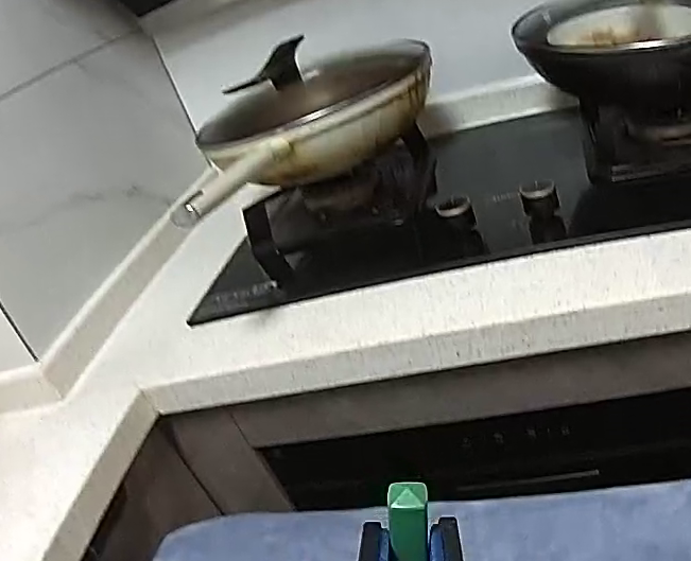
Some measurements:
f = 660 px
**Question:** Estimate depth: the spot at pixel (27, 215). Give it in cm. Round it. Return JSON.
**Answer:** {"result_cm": 77}

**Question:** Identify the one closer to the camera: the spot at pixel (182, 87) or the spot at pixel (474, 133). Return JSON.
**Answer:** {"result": "spot at pixel (474, 133)"}

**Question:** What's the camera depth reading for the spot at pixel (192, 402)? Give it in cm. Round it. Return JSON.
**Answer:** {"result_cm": 69}

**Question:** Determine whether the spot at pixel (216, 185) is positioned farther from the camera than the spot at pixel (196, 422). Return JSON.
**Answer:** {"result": false}

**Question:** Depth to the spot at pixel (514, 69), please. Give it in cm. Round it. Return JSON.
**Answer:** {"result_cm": 100}

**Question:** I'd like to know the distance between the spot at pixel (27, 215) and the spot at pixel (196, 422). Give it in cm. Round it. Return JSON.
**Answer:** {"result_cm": 35}

